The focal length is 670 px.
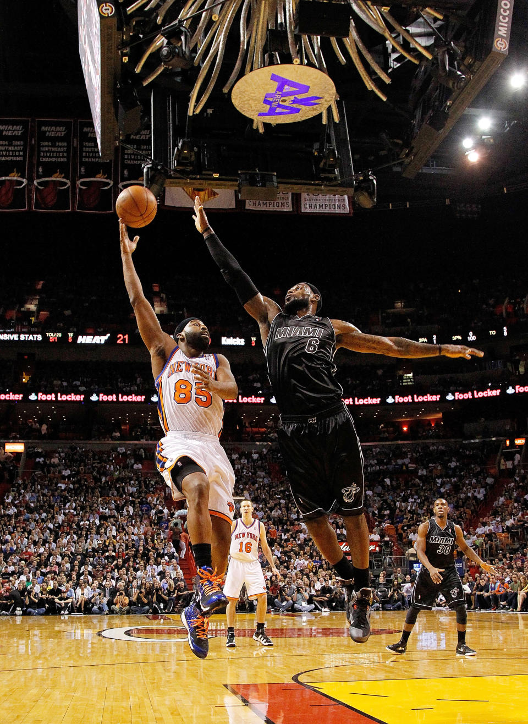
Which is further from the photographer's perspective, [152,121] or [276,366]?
[152,121]

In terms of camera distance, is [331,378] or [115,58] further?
[115,58]

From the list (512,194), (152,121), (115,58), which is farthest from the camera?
(512,194)

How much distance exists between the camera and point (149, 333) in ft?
17.6

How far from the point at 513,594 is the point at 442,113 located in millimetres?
13931

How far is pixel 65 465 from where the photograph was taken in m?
30.1

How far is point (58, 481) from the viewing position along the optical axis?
2880cm

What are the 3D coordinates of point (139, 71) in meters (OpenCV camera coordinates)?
(-1.76, -4.11, 9.42)

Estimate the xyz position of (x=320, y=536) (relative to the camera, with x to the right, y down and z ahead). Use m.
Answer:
(0.41, 1.24, 4.74)

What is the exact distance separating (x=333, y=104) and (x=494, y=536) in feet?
60.1

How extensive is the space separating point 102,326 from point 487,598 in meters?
23.6

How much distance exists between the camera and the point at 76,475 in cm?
2922

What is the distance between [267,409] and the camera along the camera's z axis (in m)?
38.5

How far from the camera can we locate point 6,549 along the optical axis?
1997 centimetres

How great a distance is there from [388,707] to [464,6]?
330 inches

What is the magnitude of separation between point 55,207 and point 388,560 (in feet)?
50.2

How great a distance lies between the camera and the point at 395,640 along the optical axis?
11.5 meters

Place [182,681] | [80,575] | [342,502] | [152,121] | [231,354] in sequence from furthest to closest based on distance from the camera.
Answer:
1. [231,354]
2. [80,575]
3. [152,121]
4. [182,681]
5. [342,502]

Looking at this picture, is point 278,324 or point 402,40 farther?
point 402,40

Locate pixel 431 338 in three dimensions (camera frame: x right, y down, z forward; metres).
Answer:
(9.09, -1.30, 36.16)

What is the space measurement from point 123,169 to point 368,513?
57.0 feet

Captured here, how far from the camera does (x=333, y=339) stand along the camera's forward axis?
198 inches

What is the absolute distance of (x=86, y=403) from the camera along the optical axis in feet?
114
